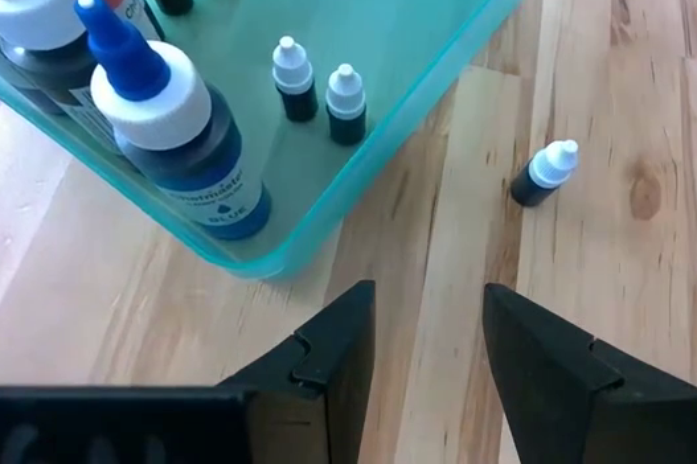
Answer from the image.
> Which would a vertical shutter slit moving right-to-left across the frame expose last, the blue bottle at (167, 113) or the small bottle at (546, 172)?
the blue bottle
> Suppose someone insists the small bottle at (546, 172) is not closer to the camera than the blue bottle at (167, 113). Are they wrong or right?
right
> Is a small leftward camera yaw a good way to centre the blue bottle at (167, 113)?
yes
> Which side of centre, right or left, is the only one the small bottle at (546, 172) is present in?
right
